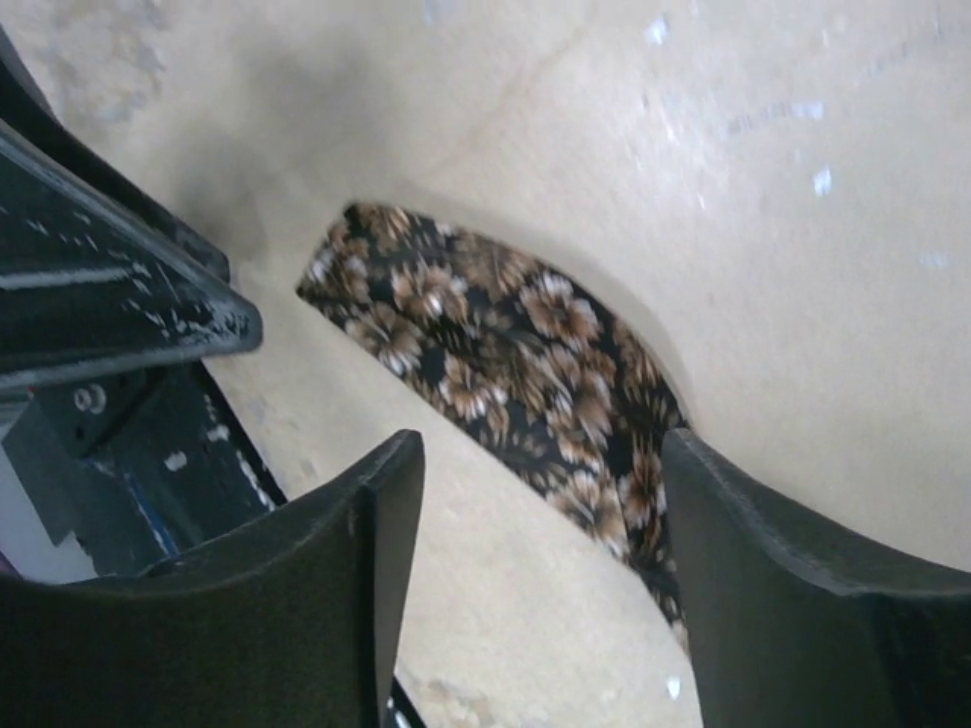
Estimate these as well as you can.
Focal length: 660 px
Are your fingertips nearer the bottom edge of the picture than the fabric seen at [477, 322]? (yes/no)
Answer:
Yes
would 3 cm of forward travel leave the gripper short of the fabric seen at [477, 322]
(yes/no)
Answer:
Yes
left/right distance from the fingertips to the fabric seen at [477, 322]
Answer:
Left by 0.023 m
